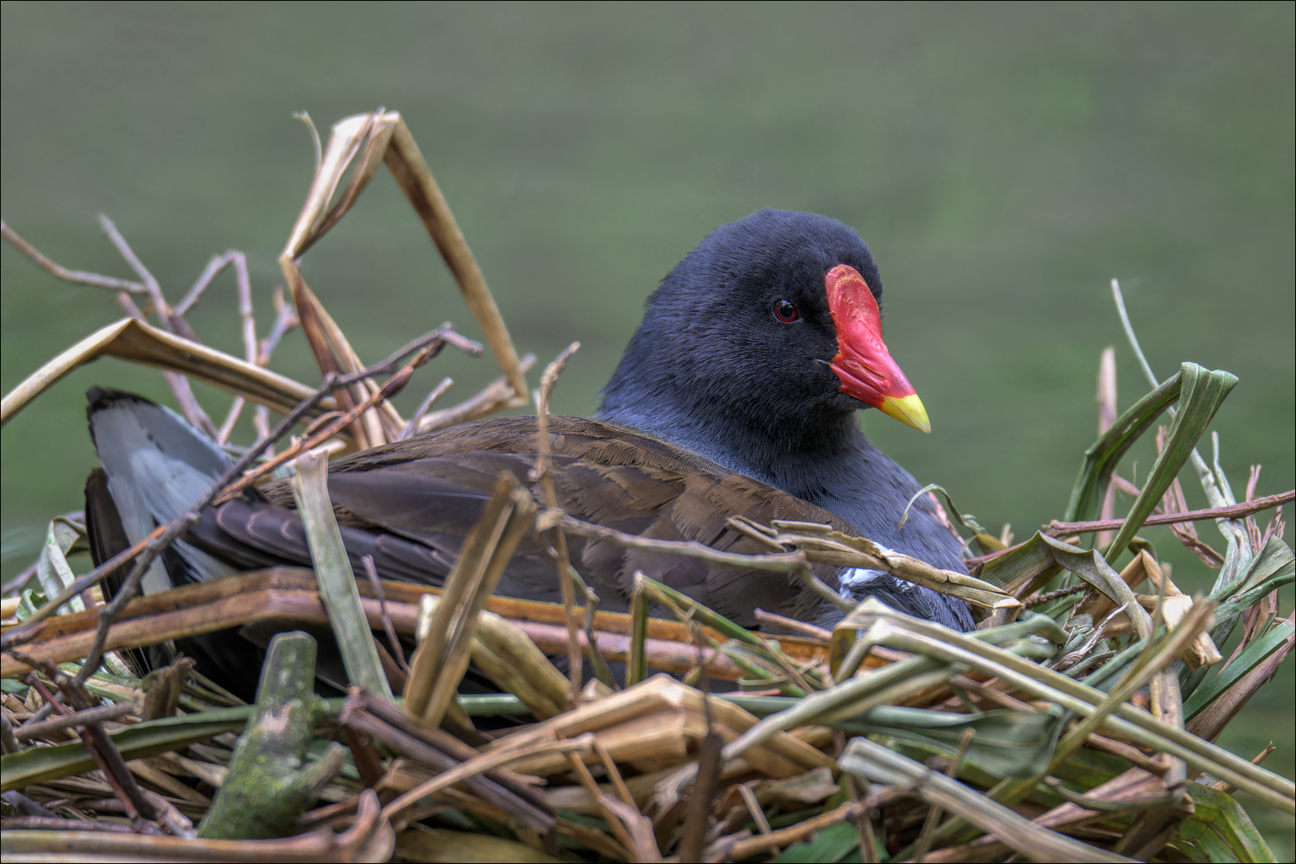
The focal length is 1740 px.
> Could you check which is nearer to the camera, the moorhen or the thin stick at 558,531?
thin stick
> I'd like the real length of the thin stick at 558,531, please. In cm, please.
7.5
